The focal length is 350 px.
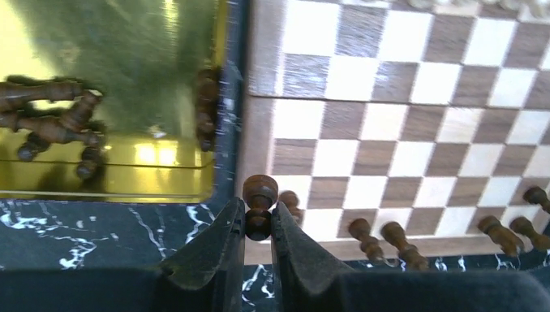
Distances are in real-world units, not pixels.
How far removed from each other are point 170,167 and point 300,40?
12.9 centimetres

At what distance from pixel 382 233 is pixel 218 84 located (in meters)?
0.184

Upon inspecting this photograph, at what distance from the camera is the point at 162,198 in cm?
22.0

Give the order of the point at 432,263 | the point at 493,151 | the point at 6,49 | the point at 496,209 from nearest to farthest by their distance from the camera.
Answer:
the point at 6,49
the point at 493,151
the point at 496,209
the point at 432,263

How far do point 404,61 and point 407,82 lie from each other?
0.049 ft

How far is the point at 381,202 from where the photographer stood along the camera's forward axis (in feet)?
0.927

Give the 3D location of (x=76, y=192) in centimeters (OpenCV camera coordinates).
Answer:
(-12.3, 2.3, 21.1)

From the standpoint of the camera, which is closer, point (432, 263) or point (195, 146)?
point (195, 146)

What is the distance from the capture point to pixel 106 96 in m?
0.228

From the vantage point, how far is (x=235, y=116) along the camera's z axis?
0.808ft

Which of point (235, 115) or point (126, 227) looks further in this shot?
point (126, 227)

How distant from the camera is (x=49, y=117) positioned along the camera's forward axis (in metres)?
0.217

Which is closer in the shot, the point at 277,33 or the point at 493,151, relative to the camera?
the point at 277,33

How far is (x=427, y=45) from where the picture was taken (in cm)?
22.9

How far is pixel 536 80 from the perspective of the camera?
0.839 feet

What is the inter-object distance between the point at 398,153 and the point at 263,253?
0.132 m

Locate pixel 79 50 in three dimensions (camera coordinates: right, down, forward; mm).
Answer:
(-120, -65, 213)

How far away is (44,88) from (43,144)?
0.124 ft

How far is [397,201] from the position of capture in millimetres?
285

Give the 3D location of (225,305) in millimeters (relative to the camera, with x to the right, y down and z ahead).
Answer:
(-9, 27, 63)

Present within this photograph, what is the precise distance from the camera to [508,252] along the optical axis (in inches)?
11.35

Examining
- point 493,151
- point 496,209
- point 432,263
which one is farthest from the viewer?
point 432,263

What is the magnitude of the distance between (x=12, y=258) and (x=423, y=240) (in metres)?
0.348
